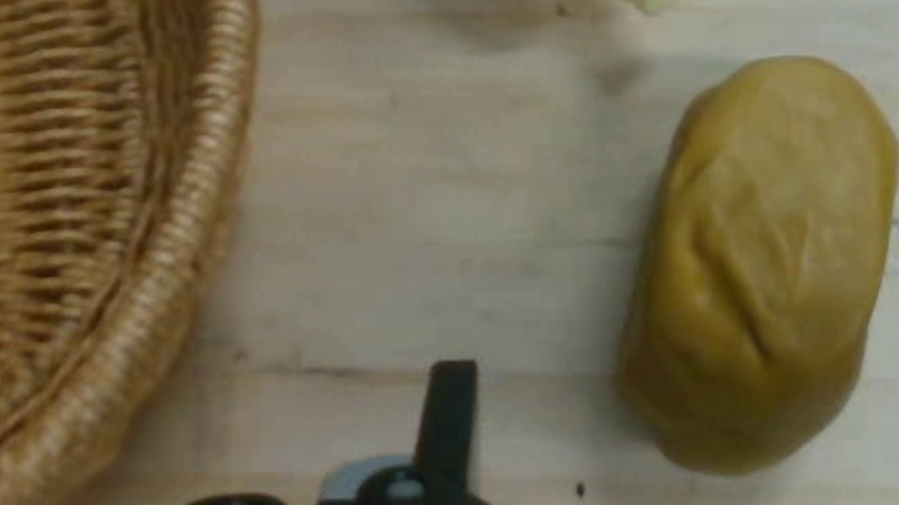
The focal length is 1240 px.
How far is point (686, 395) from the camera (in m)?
0.245
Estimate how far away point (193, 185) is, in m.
0.230
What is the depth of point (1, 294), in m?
0.298
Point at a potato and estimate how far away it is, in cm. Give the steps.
Pixel: (766, 249)
Endpoints: (712, 472), (814, 57)
Span in the image = sqrt((814 - 712)^2 + (472 - 57)^2) = 427 px
True span: about 8.8 cm
Depth = focal length * true span / span in the image = 1240 * 8.8 / 427 = 25.6 cm
